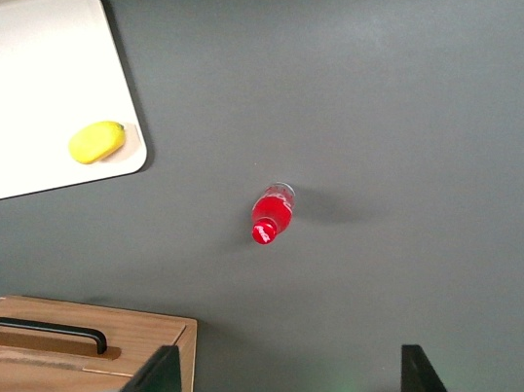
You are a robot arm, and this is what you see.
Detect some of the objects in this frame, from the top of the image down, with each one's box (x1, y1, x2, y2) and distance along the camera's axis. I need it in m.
1. yellow mango: [68, 121, 126, 164], 0.531 m
2. red bottle: [252, 183, 294, 244], 0.465 m

